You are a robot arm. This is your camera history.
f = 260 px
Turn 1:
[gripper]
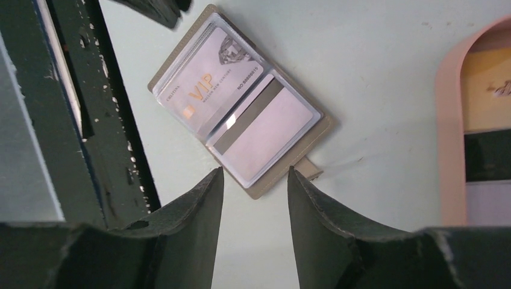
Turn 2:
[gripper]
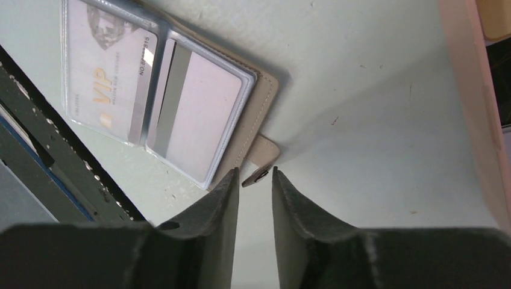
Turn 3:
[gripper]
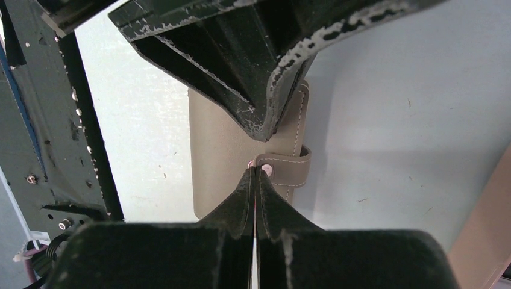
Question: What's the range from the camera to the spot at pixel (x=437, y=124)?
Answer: About 5.8 in

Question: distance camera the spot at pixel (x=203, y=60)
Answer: About 3.6 in

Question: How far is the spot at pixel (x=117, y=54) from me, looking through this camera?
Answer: About 7.3 in

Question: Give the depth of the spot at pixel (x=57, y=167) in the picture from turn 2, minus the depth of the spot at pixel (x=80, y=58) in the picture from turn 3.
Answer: 2.8 in

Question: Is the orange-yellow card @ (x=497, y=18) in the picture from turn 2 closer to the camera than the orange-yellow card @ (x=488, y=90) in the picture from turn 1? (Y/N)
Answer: Y

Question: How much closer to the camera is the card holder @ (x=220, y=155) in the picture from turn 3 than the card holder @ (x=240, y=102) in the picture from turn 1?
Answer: 2.5 in

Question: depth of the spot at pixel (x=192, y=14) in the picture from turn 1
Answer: About 9.7 in

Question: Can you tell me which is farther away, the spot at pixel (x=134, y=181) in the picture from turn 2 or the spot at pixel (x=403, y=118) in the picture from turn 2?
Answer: The spot at pixel (x=134, y=181) in the picture from turn 2

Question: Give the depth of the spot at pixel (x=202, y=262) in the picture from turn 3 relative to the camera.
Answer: About 1.2 in

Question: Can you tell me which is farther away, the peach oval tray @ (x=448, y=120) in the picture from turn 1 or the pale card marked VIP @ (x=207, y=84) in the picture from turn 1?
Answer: The pale card marked VIP

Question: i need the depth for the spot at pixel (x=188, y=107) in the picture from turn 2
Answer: About 6.5 in

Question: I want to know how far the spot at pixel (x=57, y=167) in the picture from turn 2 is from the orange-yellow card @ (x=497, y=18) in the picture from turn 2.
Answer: About 13.7 in

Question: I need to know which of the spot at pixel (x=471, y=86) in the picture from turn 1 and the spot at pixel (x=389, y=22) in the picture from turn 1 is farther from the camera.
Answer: The spot at pixel (x=389, y=22) in the picture from turn 1

